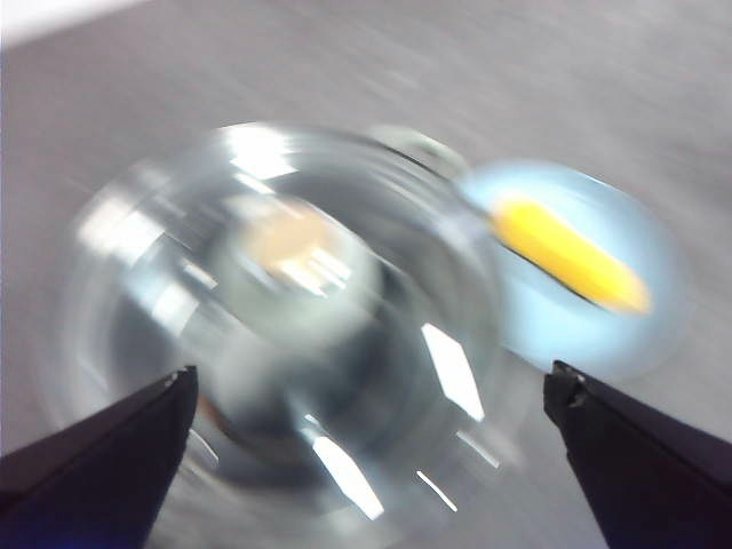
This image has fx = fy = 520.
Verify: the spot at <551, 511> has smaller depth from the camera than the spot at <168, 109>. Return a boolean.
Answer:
true
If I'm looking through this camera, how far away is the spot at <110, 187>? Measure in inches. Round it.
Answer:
about 18 inches
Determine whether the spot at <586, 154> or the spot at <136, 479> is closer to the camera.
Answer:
the spot at <136, 479>
